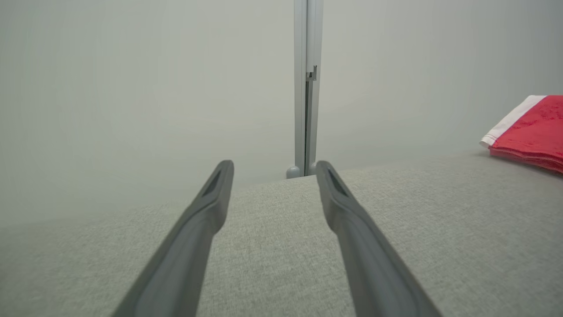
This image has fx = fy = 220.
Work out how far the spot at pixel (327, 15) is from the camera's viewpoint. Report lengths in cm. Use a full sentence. Relative to the camera, the spot at pixel (327, 15) sits at a depth of 47.8 centimeters.
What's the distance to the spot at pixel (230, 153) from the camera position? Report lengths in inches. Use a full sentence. Looking through the camera, the spot at pixel (230, 153) is about 21.1 inches away.
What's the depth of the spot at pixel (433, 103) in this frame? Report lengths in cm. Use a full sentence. The range from the camera to the spot at pixel (433, 103) is 63.8 centimeters.
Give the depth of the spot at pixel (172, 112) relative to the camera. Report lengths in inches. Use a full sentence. Measured from the camera, the spot at pixel (172, 112) is 18.4 inches away.
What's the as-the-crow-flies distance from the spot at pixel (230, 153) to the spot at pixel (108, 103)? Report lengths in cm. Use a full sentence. A straight line from the spot at pixel (230, 153) to the spot at pixel (108, 103) would be 27.2 centimeters long.
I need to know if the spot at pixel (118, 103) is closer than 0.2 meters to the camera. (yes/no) no
